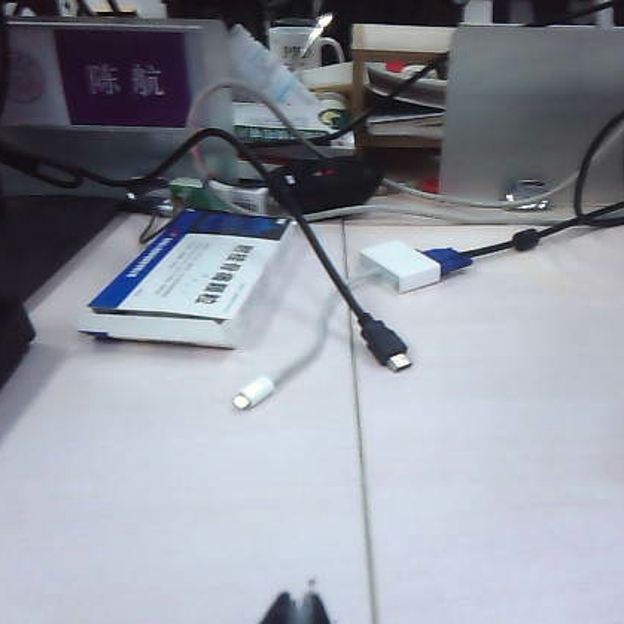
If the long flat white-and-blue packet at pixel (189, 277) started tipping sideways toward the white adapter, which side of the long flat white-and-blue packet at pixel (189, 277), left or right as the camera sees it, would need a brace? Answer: right
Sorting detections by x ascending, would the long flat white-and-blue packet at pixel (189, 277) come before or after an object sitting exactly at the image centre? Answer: before
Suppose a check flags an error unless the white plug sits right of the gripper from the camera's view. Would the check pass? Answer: no
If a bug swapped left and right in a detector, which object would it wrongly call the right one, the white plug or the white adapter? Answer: the white plug
